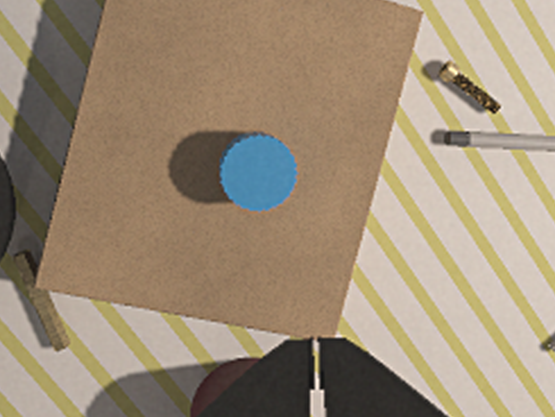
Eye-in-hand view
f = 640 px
What's the camera's distance to the pen located at x=538, y=143 in metres? Tell me briefly.
In camera coordinates, the pen located at x=538, y=143 has a depth of 0.294 m.
What's the camera's distance to the bolt located at x=467, y=87 in metres? Tell me briefly.
In camera coordinates, the bolt located at x=467, y=87 has a depth of 0.284 m.
What's the camera's distance to the surface at x=510, y=207 in metres? Tell me briefly.
In camera coordinates, the surface at x=510, y=207 has a depth of 0.307 m.
What's the camera's distance to the cap located at x=257, y=171 in metres? Tell me briefly.
In camera coordinates, the cap located at x=257, y=171 has a depth of 0.246 m.
What's the camera's distance to the box located at x=177, y=112 in metres? Tell me briefly.
In camera coordinates, the box located at x=177, y=112 has a depth of 0.255 m.
